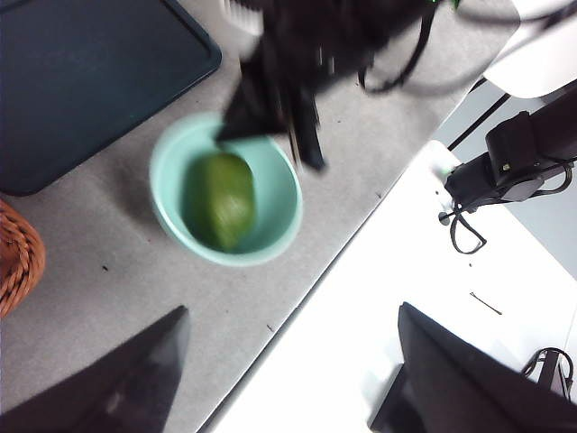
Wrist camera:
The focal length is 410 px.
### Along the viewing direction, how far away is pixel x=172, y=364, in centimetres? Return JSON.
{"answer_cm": 10.7}

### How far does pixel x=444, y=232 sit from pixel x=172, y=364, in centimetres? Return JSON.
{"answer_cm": 49.5}

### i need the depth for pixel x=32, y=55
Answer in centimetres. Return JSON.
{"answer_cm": 37.8}

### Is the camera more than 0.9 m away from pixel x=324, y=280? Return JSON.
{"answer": false}

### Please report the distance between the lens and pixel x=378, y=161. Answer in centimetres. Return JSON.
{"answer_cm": 53.7}

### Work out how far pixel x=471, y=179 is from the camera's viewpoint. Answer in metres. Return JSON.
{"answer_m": 0.529}

